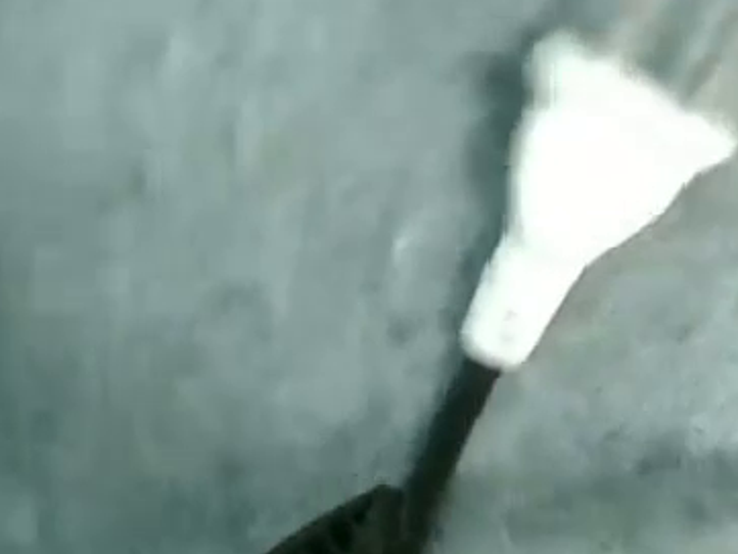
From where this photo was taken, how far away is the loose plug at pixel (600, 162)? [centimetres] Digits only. 11.2
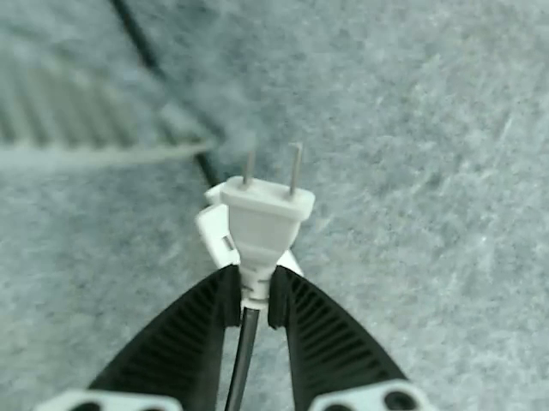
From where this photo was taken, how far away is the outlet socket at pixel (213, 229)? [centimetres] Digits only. 16.3
